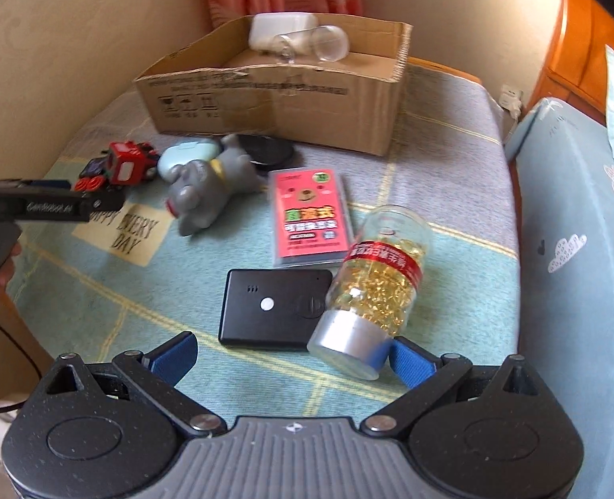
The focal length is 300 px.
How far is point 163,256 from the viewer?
0.679 feet

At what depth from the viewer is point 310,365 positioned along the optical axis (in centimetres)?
16.2

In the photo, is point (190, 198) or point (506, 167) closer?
point (190, 198)

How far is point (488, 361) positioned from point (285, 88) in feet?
0.803

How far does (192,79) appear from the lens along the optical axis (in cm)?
21.8

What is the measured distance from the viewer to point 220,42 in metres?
0.330

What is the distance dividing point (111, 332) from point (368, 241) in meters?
0.186

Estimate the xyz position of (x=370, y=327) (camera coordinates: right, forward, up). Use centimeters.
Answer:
(2.9, 13.0, -3.5)

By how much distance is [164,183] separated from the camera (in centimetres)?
24.8

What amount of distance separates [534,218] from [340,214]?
2.411 ft

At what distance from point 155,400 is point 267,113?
0.770ft

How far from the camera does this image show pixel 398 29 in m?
0.316

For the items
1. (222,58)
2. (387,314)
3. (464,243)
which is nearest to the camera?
(387,314)

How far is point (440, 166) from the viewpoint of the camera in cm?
24.6

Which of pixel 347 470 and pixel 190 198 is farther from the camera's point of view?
pixel 190 198

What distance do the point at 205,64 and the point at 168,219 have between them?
0.796 feet

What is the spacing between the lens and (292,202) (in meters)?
0.213

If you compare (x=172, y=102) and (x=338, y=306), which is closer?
(x=338, y=306)

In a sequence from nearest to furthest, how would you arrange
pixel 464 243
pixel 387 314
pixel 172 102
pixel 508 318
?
pixel 387 314 < pixel 508 318 < pixel 464 243 < pixel 172 102

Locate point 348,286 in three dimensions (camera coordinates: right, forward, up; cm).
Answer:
(2.0, 14.3, -1.8)

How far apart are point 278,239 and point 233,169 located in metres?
0.061

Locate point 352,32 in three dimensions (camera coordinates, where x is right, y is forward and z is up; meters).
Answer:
(0.068, 0.341, 0.314)

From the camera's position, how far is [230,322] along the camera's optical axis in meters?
0.169
